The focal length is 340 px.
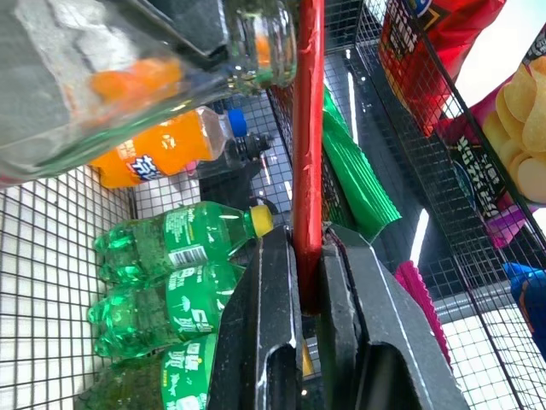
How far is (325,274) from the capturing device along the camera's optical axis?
0.240 ft

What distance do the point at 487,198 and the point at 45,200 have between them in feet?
1.176

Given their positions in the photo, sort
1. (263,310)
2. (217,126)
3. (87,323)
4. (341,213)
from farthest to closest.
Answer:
(217,126) → (87,323) → (341,213) → (263,310)

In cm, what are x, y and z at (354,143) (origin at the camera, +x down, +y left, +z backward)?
(-3.7, -5.2, -20.6)

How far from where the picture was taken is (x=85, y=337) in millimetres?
257

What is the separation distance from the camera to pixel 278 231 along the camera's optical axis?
8.6cm

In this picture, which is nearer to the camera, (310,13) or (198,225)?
(310,13)

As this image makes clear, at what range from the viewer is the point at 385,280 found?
0.069 m

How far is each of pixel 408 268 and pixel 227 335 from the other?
0.137 metres

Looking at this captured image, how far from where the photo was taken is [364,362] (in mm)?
60

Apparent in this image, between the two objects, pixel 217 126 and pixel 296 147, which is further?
pixel 217 126

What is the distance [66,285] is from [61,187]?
0.084 metres

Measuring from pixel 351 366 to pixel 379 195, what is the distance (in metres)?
0.148

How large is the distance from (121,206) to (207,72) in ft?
1.135

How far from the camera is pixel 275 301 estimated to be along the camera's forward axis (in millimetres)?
66

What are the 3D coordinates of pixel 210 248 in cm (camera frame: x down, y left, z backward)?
(3.9, 5.2, -29.7)

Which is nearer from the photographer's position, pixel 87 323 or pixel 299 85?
pixel 299 85

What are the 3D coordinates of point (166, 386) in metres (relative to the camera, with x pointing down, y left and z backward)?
(0.120, 0.067, -0.220)

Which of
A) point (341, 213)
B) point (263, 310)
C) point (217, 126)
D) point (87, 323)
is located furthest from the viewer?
point (217, 126)

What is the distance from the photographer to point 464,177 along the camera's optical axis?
1.013 feet

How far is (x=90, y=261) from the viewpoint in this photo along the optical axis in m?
0.295

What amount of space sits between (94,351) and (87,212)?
4.85 inches

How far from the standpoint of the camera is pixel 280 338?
60mm
